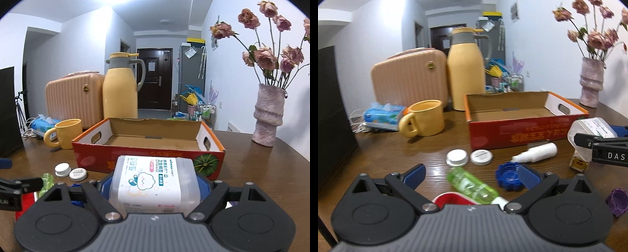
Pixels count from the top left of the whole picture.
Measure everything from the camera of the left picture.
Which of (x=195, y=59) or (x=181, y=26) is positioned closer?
(x=195, y=59)

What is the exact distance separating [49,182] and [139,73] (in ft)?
16.04

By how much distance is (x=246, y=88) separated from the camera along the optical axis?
1.02 metres

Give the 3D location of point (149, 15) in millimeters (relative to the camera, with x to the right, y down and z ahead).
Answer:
(-143, -3115, 2624)

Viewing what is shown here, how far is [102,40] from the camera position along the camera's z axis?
87.98 inches

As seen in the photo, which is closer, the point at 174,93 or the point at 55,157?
the point at 55,157

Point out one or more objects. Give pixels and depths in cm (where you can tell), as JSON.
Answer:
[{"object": "clear plastic cotton-swab box", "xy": [153, 174]}, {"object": "open red cardboard box", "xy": [96, 157], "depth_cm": 29.1}]

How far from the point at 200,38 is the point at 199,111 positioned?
93.03 inches

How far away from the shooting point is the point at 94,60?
241.2 centimetres

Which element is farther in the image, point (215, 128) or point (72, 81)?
point (215, 128)

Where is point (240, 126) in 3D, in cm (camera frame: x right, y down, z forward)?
(77.6, -12.1, 115.6)

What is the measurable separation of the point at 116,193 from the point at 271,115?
571mm

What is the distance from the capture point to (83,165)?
0.31m

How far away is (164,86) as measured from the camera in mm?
4507

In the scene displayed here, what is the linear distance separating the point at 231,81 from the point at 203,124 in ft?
4.13

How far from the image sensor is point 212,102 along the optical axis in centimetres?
217.5

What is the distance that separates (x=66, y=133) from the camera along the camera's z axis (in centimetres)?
38.7

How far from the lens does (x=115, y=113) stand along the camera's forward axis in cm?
52.4
